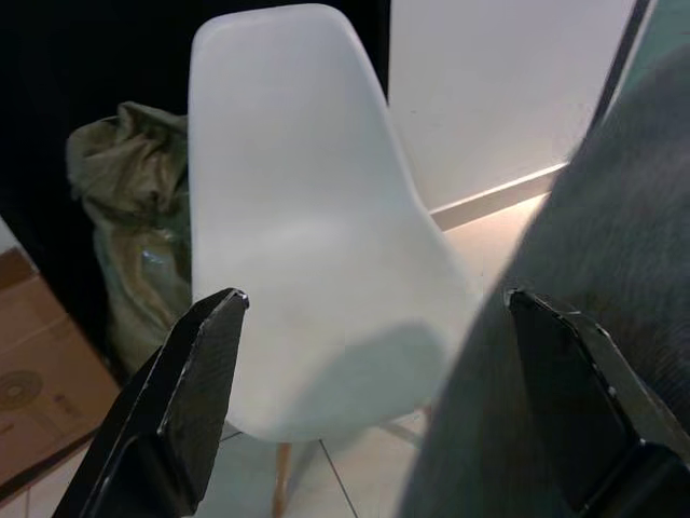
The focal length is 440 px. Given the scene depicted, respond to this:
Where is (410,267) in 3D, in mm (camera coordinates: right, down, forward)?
(106, 15, 743)

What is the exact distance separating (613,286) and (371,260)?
658 millimetres

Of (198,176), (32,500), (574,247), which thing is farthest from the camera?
(32,500)

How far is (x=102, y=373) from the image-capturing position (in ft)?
2.746

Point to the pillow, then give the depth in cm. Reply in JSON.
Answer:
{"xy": [583, 269], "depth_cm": 10.9}

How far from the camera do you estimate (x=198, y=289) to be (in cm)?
65.7

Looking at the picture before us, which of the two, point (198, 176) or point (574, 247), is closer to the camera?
point (574, 247)

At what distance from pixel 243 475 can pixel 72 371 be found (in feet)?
1.219

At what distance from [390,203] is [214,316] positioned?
28.41 inches

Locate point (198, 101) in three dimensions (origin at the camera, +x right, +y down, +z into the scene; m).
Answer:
(-0.217, -0.228, 0.638)

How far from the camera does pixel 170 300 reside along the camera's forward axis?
812 millimetres

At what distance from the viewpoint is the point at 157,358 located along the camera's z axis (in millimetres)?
74

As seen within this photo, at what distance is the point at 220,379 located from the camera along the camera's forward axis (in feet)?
0.293

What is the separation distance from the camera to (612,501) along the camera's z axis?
7.0 centimetres

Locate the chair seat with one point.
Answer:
[313,312]

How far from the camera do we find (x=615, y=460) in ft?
0.226

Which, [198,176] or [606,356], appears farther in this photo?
[198,176]

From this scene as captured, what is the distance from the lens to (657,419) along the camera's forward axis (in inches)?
2.64

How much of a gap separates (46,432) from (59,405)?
0.062 m
